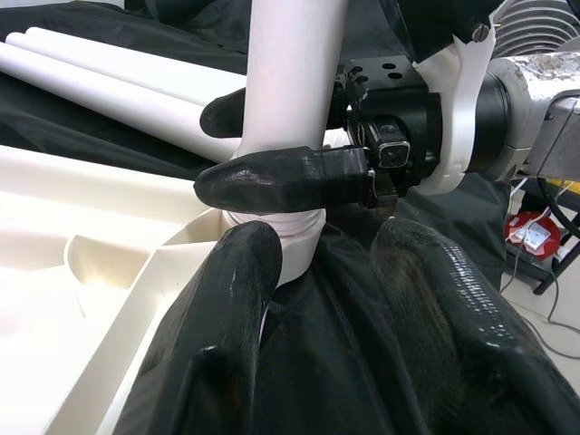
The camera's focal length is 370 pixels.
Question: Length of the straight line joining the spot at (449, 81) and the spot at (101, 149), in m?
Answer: Around 0.237 m.

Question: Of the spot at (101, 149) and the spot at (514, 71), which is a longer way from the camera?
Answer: The spot at (101, 149).

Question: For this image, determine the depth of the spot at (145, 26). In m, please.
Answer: Around 0.546 m.

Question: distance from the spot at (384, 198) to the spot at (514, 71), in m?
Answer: Around 0.080 m.

